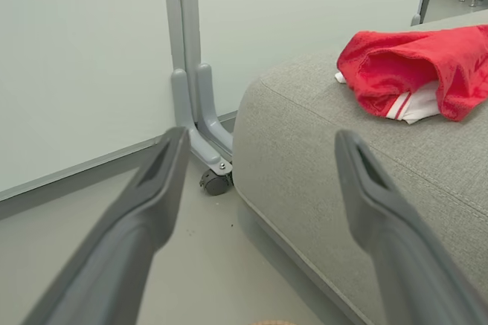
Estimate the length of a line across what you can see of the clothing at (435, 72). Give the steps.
Actual size ≈ 9.4 cm
Endpoints: (432, 32), (438, 111)
Size in pixels = √((438 − 432)² + (111 − 32)²) = 79 px
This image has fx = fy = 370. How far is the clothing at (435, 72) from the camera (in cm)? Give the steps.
Depth = focal length × actual size ÷ size in pixels = 370 × 9.4 ÷ 79 = 44.0 cm
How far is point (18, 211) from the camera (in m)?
0.770
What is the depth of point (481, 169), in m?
0.364
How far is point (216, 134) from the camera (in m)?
0.919
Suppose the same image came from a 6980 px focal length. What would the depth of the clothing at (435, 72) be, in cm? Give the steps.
Depth = focal length × actual size ÷ size in pixels = 6980 × 9.4 ÷ 79 = 830.5 cm
